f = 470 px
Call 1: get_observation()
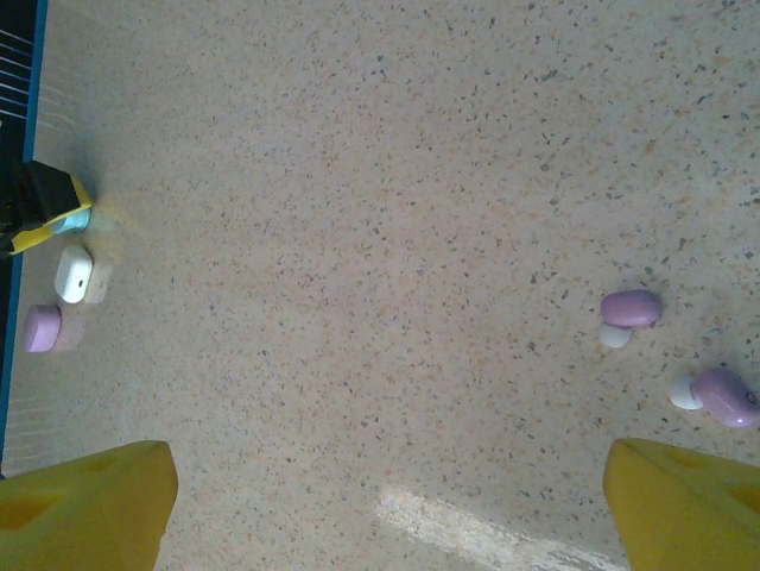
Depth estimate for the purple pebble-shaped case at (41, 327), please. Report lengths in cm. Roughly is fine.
53 centimeters
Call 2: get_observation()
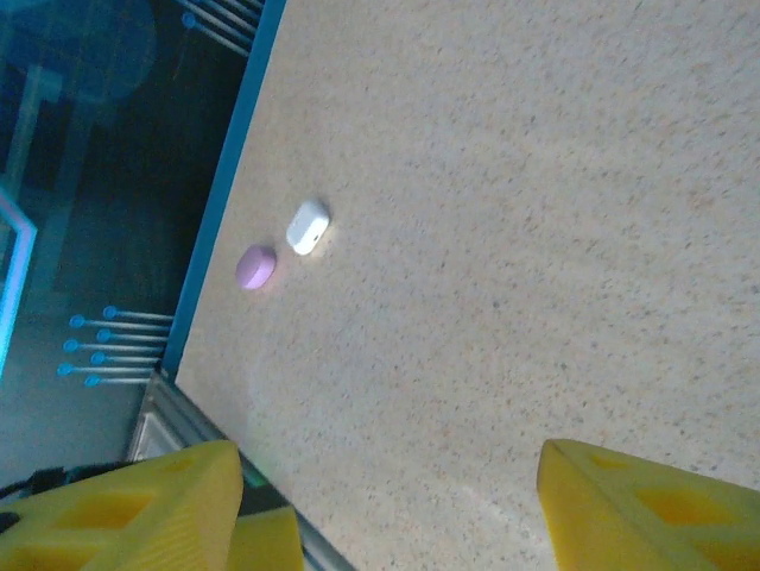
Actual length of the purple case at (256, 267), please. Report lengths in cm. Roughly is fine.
6 centimeters
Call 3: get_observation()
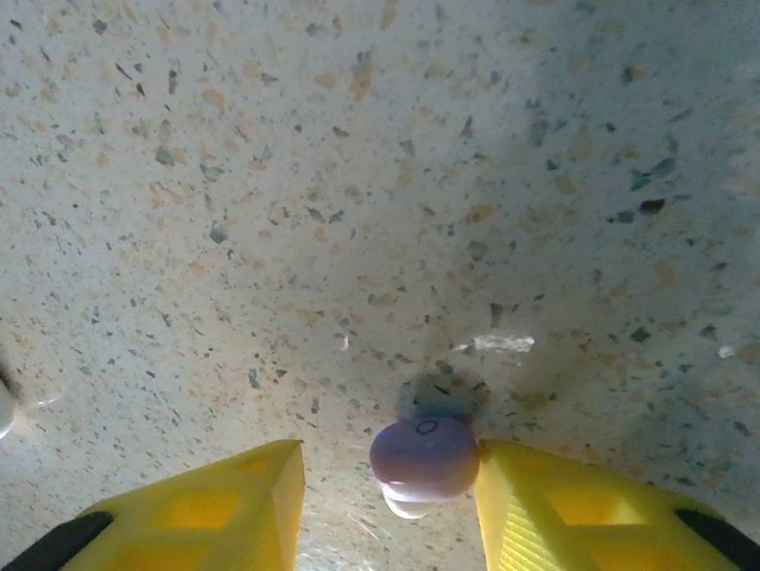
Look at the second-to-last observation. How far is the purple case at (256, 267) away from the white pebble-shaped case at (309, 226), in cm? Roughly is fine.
10 centimeters
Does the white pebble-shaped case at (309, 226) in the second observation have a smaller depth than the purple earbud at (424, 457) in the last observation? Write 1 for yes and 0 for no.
0
